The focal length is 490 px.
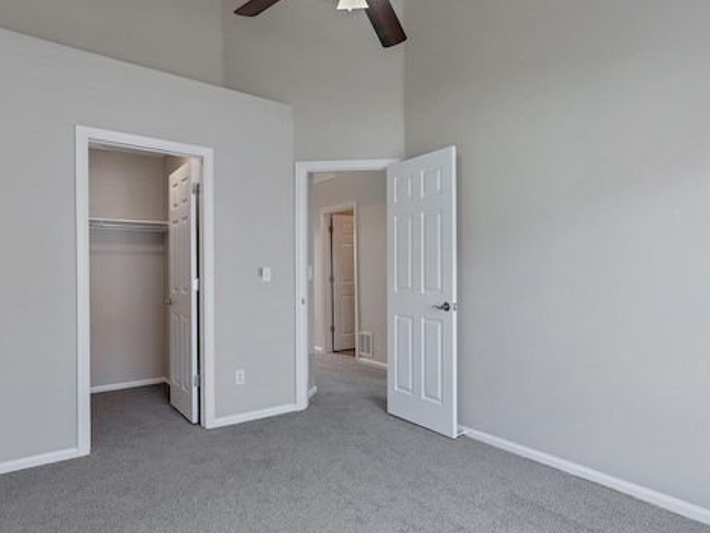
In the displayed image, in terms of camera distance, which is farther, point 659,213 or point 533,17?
point 533,17

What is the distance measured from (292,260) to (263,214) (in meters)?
0.42

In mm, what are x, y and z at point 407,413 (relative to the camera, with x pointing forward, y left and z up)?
(3651, -401, -1102)

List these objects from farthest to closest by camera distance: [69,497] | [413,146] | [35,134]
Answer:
1. [413,146]
2. [35,134]
3. [69,497]

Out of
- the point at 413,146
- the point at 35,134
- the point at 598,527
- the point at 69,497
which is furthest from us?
the point at 413,146

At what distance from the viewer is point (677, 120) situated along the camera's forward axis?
2.19 metres

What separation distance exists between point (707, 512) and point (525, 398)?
1.06 metres

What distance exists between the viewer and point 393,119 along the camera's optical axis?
388 cm

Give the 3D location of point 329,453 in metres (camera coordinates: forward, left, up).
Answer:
(3.09, 0.15, -1.17)

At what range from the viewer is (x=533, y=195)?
113 inches

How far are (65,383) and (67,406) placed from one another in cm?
14

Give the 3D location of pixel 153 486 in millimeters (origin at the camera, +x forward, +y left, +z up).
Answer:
(2705, 1047, -1161)

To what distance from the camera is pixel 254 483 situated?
269 centimetres

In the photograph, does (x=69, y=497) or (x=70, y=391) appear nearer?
(x=69, y=497)

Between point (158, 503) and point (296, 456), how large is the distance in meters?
0.82

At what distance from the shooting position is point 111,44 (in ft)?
13.1

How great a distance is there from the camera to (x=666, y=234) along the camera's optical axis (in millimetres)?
2230

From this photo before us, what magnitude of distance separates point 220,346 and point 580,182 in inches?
106

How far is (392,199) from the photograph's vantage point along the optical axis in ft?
12.4

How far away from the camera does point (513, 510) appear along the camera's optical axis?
2262 millimetres

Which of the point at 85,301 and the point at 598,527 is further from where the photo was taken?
the point at 85,301

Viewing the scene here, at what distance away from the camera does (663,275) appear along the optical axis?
225 centimetres

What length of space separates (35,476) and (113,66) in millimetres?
2483
